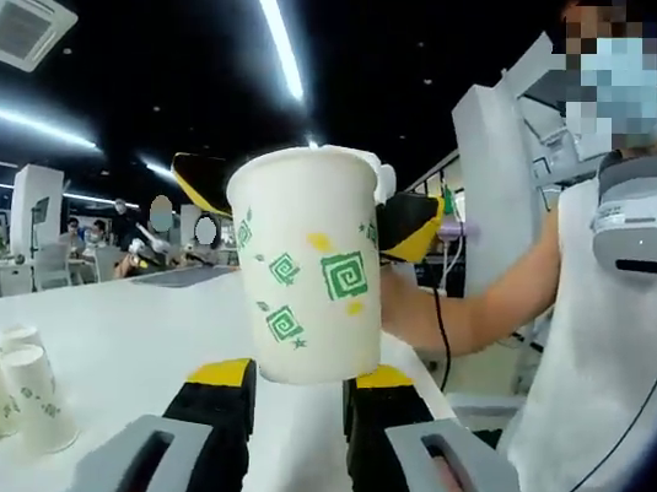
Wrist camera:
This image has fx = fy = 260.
Operator: Given the spot at (483,230) and the spot at (283,32), return the one closer to the camera.
Robot: The spot at (283,32).
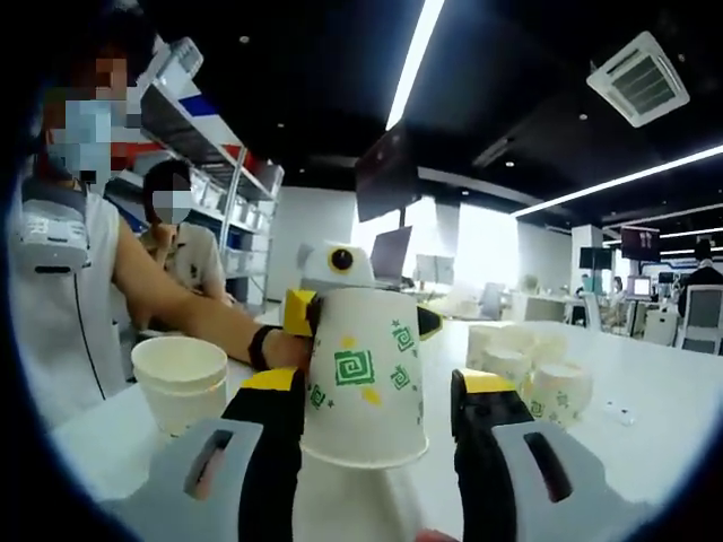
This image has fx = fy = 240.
Operator: Given the spot at (288,178) and the spot at (464,113), return the one closer to the camera.
Robot: The spot at (464,113).
